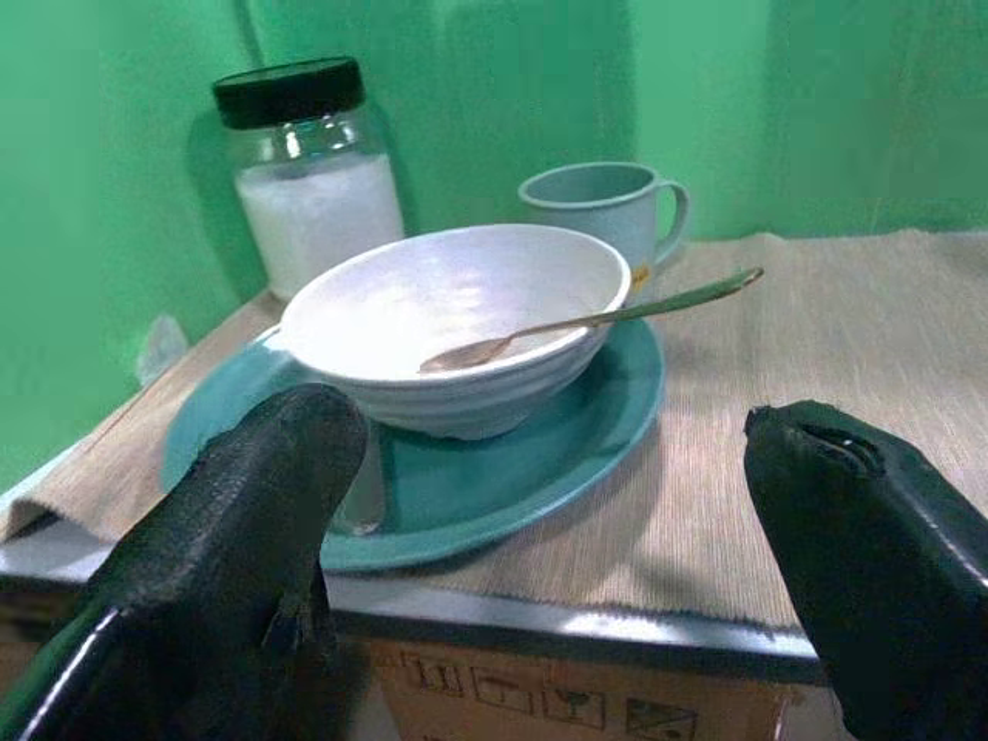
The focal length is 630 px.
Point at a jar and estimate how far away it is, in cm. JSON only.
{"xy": [314, 178], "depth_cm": 40.7}
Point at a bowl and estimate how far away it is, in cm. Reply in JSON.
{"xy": [409, 300], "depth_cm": 33.5}
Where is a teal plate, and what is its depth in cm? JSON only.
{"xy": [457, 494], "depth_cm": 26.6}
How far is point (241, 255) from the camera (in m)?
0.45
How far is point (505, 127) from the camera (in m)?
0.47
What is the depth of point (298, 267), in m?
0.45
